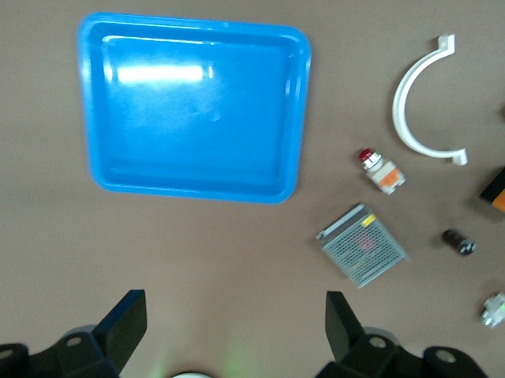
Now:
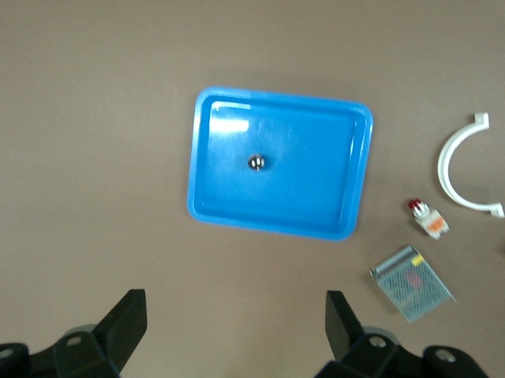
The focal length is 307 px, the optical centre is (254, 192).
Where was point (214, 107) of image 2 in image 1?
[107, 41]
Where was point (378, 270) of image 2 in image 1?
[325, 234]
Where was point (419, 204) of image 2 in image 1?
[370, 154]
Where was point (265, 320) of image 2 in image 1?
[205, 295]
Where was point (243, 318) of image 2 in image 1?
[180, 294]
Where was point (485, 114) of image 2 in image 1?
[451, 37]
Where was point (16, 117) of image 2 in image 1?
out of view
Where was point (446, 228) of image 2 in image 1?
[401, 181]
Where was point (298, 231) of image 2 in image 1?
[229, 195]
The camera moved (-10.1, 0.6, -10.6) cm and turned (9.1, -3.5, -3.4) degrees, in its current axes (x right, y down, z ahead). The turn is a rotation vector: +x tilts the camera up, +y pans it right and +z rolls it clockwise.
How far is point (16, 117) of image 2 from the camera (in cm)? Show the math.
Same point in image 1: out of view, so can't triangulate
Depth by eye ~ 64.0 cm
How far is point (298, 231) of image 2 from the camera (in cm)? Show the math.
Same point in image 1: (229, 195)
Lens distortion: small
With the camera's turn undone = (229, 195) rotated by (-9.1, 3.5, 3.4) degrees = (246, 243)
Disparity in x = 246 - 298 = -52 px
Pixels from centre = 246 - 254 = -8 px
Depth = (focal length * move right - pixels from centre * move ahead) / disparity = (307 * (-10.1) - (-8) * (-10.6)) / (-52) = (-3100.7 - 84.8) / (-52) = -3185.5 / (-52) = 61.3 cm
